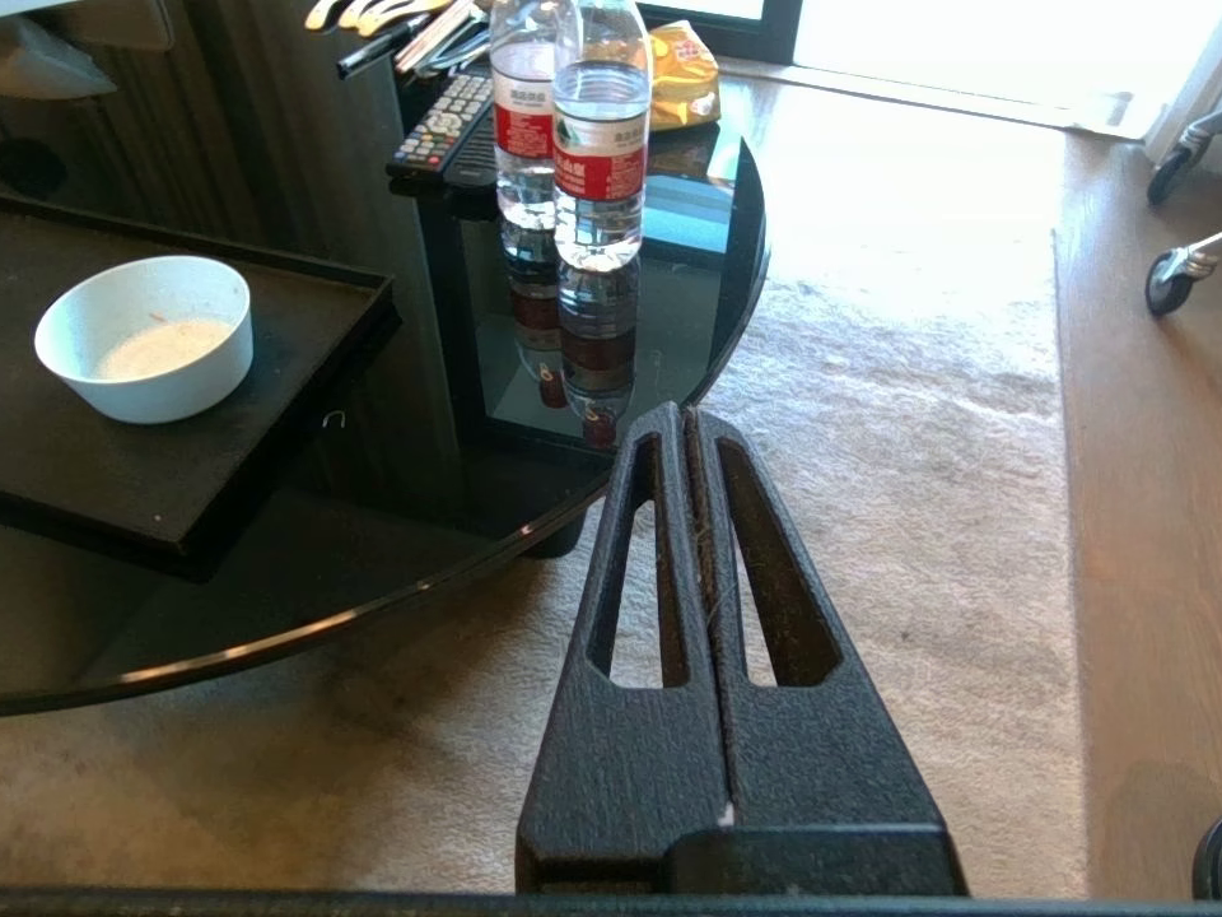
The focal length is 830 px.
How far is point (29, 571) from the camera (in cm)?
41.7
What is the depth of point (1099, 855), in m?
0.743
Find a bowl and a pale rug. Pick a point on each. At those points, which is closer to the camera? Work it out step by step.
Bowl: pixel (143, 339), depth ≈ 53.7 cm
Pale rug: pixel (325, 772), depth ≈ 77.9 cm
Depths: 53.7 < 77.9
Answer: bowl
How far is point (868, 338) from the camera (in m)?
1.238
